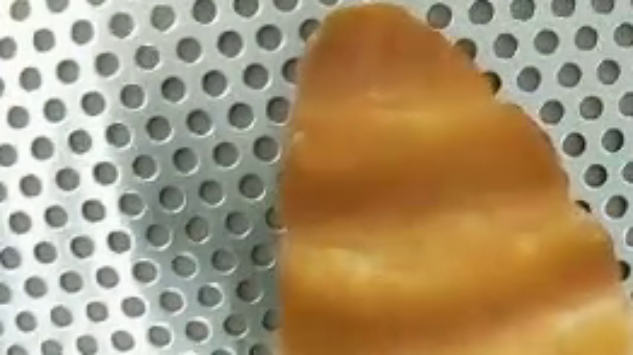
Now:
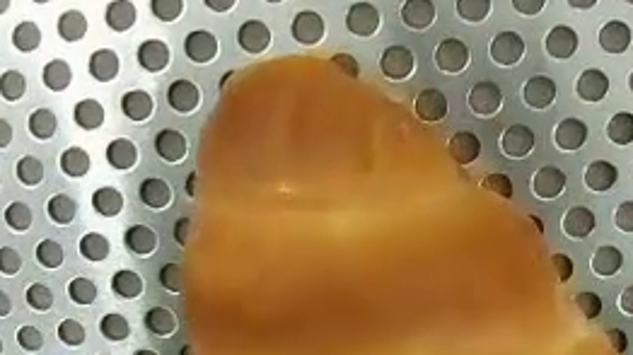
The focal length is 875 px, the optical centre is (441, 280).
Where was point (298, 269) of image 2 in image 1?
[386, 153]
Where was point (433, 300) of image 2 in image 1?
[486, 178]
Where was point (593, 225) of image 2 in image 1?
[584, 146]
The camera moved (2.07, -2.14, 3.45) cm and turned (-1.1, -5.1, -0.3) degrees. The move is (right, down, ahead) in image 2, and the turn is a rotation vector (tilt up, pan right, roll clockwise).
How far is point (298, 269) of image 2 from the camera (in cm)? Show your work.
Same point in image 1: (386, 153)
Lens distortion: small
Corrected for the turn = (386, 153) rotated by (1.1, 5.1, 0.3) degrees = (465, 136)
Disparity in x = 465 - 298 = 167 px
Pixels from centre = 465 - 441 = 24 px
Depth = (focal length × move right - pixels from centre × move ahead) / disparity = (875 × 2.07 - 24 × 3.45) / 167 = (1811.25 - 82.8) / 167 = 1728.45 / 167 = 10.3 cm
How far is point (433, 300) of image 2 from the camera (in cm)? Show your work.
Same point in image 1: (486, 178)
Lens distortion: small
Corrected for the turn = (486, 178) rotated by (1.1, 5.1, 0.3) degrees = (565, 160)
Disparity in y = 160 - 300 = -140 px
Pixels from centre = 160 - 280 = -120 px
Depth = (focal length × move down - pixels from centre × move ahead) / disparity = (875 × (-2.14) - (-120) × 3.45) / (-140) = (-1872.5 - (-414)) / (-140) = -1458.5 / (-140) = 10.4 cm
